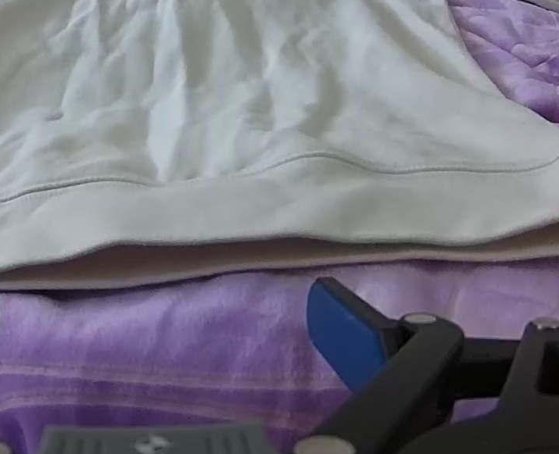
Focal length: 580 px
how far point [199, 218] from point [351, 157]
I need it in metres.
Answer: 0.068 metres
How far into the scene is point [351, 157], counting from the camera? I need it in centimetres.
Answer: 22.7 centimetres
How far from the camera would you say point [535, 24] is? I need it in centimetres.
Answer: 43.2 centimetres
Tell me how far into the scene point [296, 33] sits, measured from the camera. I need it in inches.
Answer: 14.9 inches
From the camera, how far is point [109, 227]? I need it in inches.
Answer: 7.5 inches
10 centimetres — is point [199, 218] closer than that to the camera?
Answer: nope
